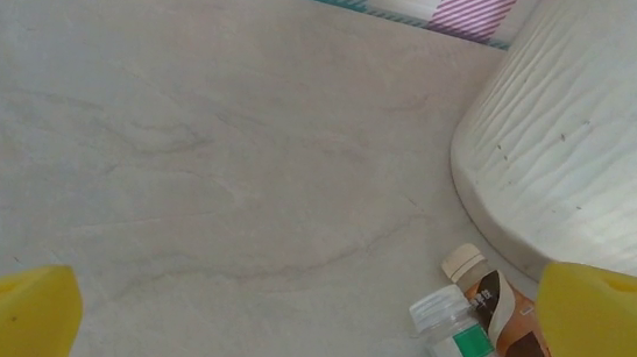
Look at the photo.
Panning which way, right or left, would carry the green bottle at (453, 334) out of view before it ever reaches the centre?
Left.

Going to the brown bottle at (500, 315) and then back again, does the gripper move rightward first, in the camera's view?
Yes.

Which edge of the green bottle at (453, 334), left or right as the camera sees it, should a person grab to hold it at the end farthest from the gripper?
Right.

